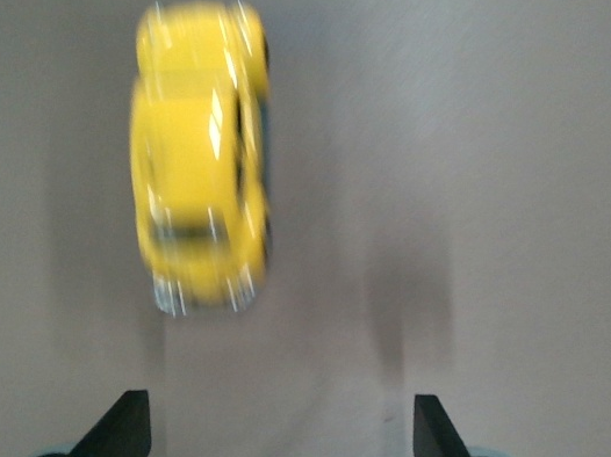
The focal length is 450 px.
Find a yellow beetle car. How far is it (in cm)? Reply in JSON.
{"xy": [199, 151], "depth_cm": 13.1}
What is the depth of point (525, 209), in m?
0.17
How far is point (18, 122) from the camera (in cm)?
18.1
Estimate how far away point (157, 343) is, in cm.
17.4
